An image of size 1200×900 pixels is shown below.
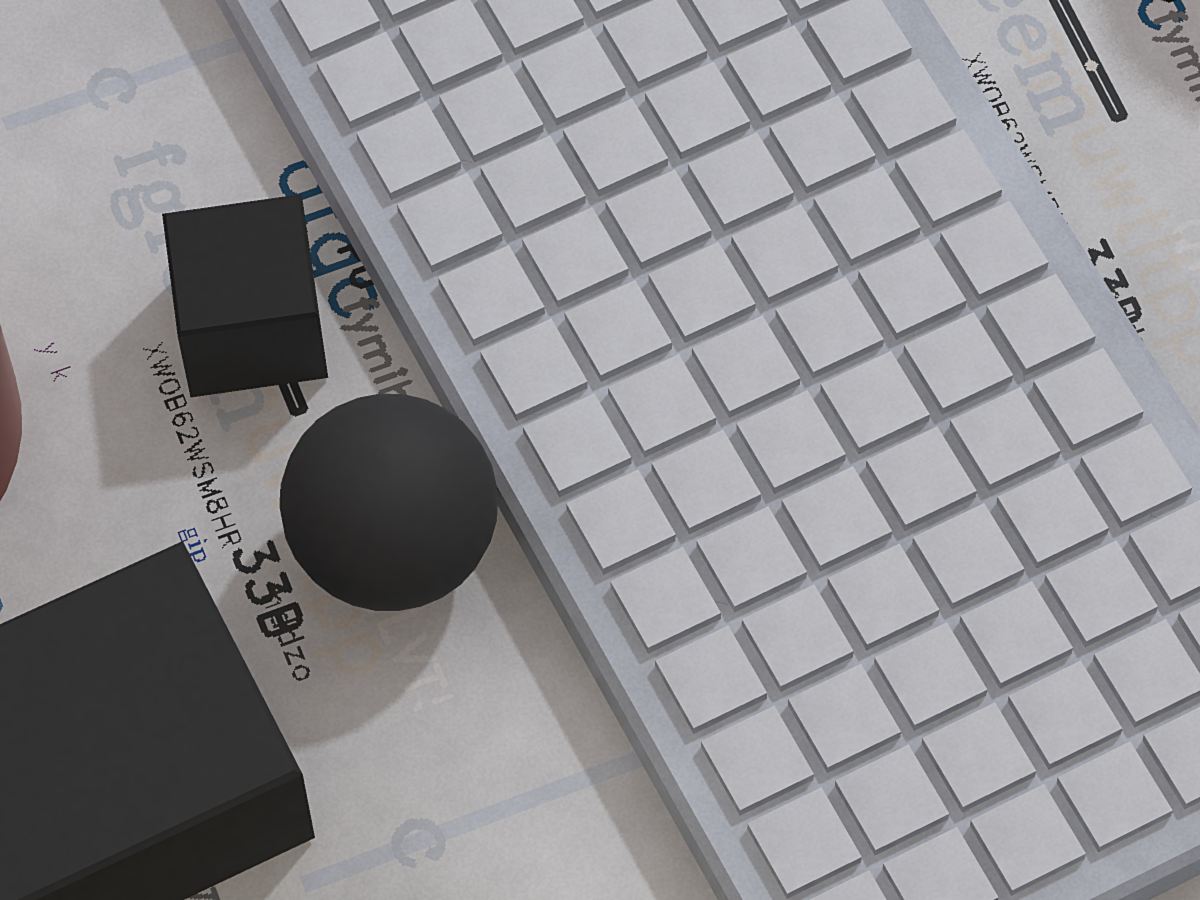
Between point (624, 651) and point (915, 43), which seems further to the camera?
point (915, 43)

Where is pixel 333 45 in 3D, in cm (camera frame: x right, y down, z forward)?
(-5.5, -8.4, 92.0)

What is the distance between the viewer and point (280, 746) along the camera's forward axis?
830 mm

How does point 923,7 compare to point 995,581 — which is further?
point 923,7

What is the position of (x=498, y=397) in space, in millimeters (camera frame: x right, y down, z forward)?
(-20, -11, 885)

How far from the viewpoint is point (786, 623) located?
859 mm

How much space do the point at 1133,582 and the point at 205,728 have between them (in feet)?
0.600

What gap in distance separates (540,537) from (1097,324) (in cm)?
12.1

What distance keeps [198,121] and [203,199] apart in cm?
1.9

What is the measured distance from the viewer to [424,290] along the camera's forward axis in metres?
0.896

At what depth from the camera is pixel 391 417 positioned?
0.853m

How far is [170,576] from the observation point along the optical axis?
84.5 centimetres

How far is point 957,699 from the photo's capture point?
85.2 centimetres

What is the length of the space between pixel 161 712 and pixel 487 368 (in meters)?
0.104

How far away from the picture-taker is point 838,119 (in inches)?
35.78

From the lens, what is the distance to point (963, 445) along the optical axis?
2.879 ft

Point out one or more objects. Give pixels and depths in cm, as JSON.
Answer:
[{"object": "ball", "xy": [388, 502], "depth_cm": 84.5}]
